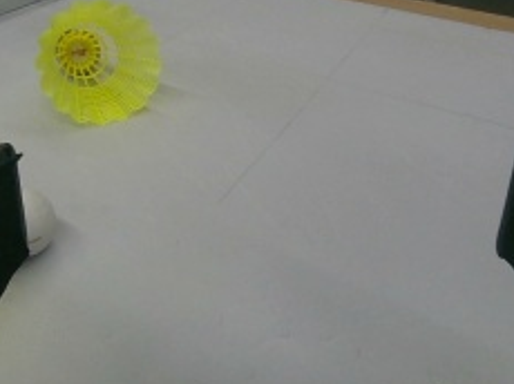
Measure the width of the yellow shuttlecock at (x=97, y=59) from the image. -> Approximately 0.064 meters.
